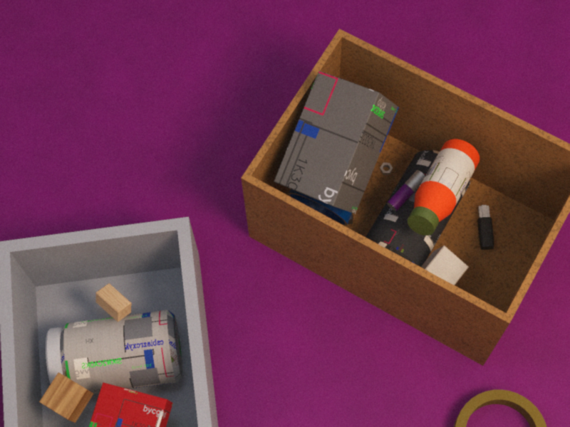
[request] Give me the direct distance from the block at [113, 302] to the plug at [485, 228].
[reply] 0.43m
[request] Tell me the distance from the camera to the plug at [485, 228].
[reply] 1.25m
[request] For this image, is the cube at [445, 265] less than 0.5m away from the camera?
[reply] no
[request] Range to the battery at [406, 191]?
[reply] 1.20m
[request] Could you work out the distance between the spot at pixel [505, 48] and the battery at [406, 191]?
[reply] 0.27m
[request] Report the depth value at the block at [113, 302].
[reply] 1.15m
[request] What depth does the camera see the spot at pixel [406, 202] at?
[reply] 1.21m
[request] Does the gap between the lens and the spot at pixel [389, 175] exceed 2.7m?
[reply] no
